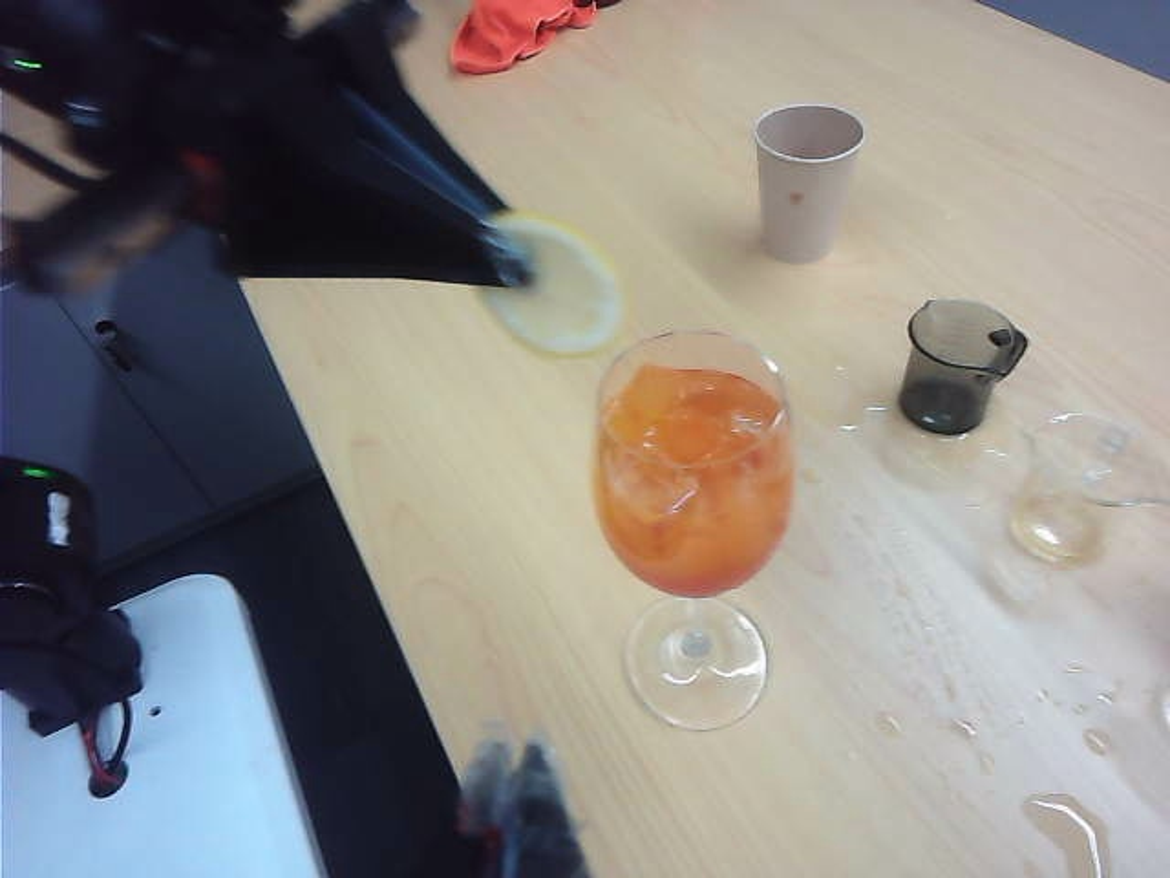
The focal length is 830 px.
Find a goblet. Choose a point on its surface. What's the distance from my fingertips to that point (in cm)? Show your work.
Where the fingertips would meet: at (517, 760), depth ~ 9.6 cm
Goblet: at (693, 480), depth ~ 28.1 cm
Forward = object depth - fingertip depth = 28.1 - 9.6 = 18.5 cm
Right of the fingertips ~ 4.2 cm
Down from the fingertips ~ -2.2 cm
Total distance = sqrt(forward**2 + right**2 + down**2) = sqrt(18.5**2 + 4.2**2 + (-2.2)**2) = 19.1 cm
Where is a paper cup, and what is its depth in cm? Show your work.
Position in the image: (805, 180)
Opposite edges: (808, 105), (808, 262)
Size in the image = 262 - 105 = 157 px
Actual size ~ 11.1 cm
Distance = focal length * actual size / size in the image = 830 * 11.1 / 157 = 58.7 cm
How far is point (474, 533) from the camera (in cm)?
49.9
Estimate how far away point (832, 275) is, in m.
0.616
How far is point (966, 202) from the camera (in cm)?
65.7
